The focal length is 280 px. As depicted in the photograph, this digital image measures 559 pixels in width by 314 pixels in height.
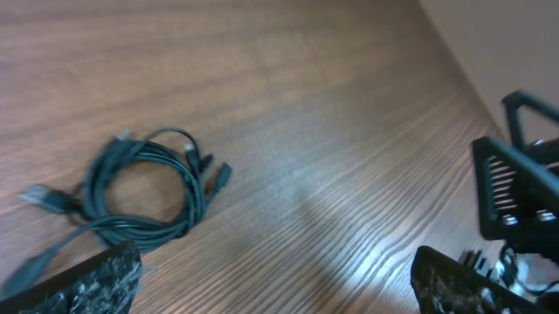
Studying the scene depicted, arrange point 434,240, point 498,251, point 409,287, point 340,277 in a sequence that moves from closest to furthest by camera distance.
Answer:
1. point 340,277
2. point 409,287
3. point 434,240
4. point 498,251

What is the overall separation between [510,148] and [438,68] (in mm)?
519

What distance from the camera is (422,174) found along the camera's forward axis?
0.47 m

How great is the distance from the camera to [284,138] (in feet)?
1.15

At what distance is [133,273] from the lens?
0.09m

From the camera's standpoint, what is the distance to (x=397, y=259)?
1.237 feet

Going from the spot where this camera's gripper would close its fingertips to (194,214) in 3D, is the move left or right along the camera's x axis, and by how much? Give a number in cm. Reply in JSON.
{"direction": "left", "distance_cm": 7.7}

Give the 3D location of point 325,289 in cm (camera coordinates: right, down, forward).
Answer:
(4.9, 14.4, 30.8)

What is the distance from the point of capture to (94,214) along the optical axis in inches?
8.64

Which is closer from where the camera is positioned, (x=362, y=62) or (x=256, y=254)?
(x=256, y=254)

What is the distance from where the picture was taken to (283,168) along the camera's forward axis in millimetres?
334

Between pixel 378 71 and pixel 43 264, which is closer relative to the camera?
pixel 43 264

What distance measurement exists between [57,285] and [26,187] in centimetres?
20.6

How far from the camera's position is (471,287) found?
0.223ft

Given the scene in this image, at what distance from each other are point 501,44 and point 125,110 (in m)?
0.77

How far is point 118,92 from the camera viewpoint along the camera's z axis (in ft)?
0.88

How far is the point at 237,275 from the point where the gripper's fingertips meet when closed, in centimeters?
19.2

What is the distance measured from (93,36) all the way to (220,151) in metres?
0.17

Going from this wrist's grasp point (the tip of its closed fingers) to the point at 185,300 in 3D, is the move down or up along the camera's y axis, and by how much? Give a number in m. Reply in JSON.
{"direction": "down", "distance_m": 0.087}

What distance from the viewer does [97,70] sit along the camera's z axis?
26.5 centimetres

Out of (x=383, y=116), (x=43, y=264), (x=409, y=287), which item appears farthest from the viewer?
(x=383, y=116)

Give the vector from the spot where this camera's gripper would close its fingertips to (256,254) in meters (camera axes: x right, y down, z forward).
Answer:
(-0.023, 0.063, 0.188)

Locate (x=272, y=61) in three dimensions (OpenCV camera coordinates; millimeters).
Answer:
(-11, -131, 383)

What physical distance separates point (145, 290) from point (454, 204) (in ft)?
1.60

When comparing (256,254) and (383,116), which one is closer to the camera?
(256,254)

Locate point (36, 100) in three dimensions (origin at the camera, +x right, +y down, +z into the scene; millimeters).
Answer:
(-203, -47, 233)

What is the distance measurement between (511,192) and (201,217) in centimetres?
24.9
